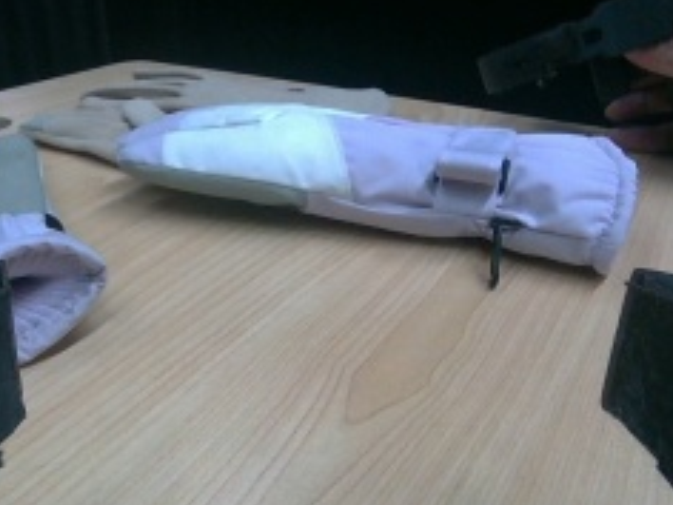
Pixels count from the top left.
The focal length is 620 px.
Estimate the central glove at (531, 192)'s real width, not how big it looks in the image. Roughly is fine. -> Approximately 5 centimeters.
How big is the central glove at (531, 192) along its longest side? Roughly is fine. -> around 22 centimeters
Please report the distance between the lens and the central glove at (531, 192). Roughly is fine. -> The camera is 26 centimeters from the central glove at (531, 192).
